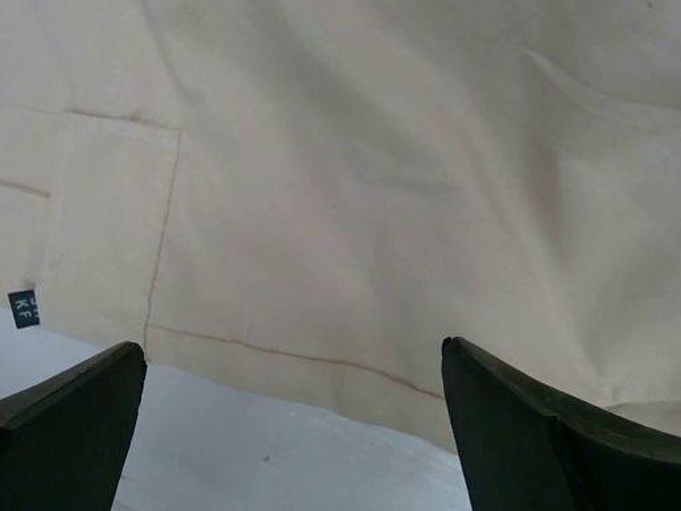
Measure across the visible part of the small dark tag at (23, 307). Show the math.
Actual size ≈ 2.0 cm
Opposite edges: (20, 290), (28, 327)
Size in the image = √((28 - 20)² + (327 - 290)²) = 38 px
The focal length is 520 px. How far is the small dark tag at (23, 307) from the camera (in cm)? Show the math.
Distance from the camera = focal length · actual size / size in the image = 520 · 2.0 / 38 = 27.4 cm
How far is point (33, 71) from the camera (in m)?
0.259
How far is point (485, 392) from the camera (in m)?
0.113
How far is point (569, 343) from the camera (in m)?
0.220
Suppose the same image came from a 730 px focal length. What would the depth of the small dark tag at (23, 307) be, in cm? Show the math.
Distance from the camera = focal length · actual size / size in the image = 730 · 2.0 / 38 = 38.4 cm
